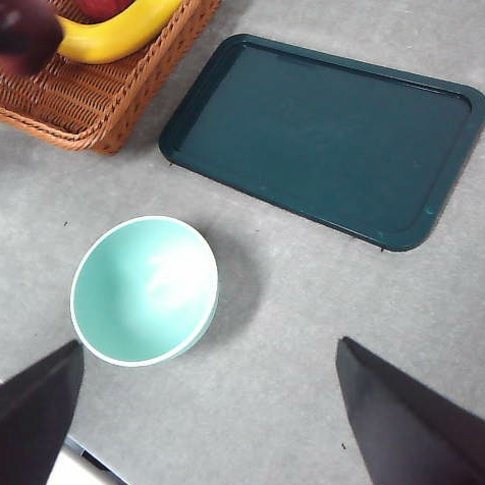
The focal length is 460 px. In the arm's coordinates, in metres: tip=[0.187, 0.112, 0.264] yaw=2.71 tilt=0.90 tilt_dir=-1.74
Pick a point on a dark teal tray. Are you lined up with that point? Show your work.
Dark teal tray: at (324, 137)
Going straight down, the gripper lands at: (314, 437)
Gap right in the picture ~ 0.036 m
Gap up in the picture ~ 0.249 m
Picture right, in the arm's axes = (cos(yaw), sin(yaw)) = (cos(2.71), sin(2.71)) = (-0.908, 0.418)
Picture up, in the arm's axes = (-sin(yaw), cos(yaw)) = (-0.418, -0.908)
Move = gap right * picture right + gap up * picture up = 0.036 * (-0.908, 0.418) + 0.249 * (-0.418, -0.908) = (-0.137, -0.211) m
Goal = tip + move = (0.187, 0.112) + (-0.137, -0.211) = (0.050, -0.099) m
Length of the move = sqrt((-0.137)**2 + (-0.211)**2) = 0.252 m
Lined up (within 0.02 m)? 0.252 >= 0.02, so no
